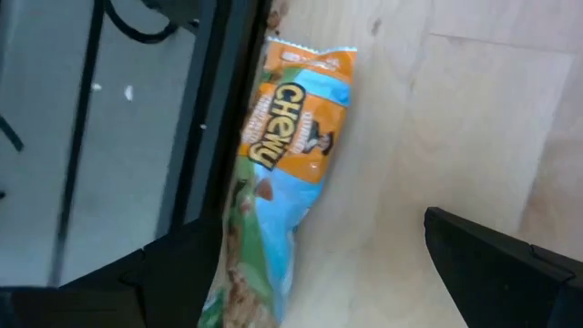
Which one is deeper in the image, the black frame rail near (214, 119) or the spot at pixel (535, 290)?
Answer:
I'd go with the black frame rail near (214, 119).
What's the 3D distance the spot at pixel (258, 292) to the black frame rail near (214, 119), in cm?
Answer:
Close to 6.5 centimetres.
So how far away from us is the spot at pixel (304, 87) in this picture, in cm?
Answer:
10.3 centimetres from the camera.
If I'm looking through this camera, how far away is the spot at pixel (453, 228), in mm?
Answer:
About 88 millimetres.
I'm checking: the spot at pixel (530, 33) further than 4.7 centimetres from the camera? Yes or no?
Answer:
yes
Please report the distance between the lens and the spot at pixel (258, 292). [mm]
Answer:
Around 100 millimetres.
